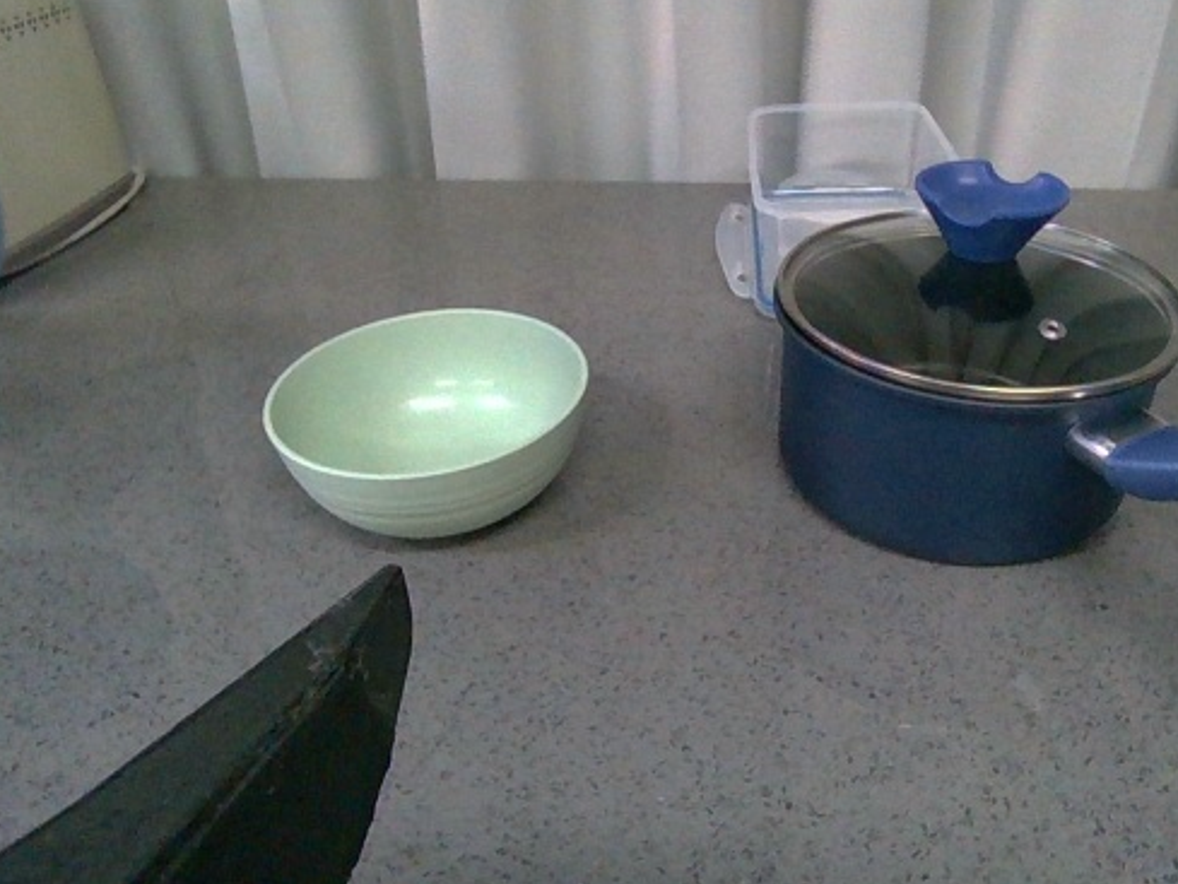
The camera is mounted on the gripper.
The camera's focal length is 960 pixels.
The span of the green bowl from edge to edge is 12.2 centimeters.
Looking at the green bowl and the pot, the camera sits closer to the pot.
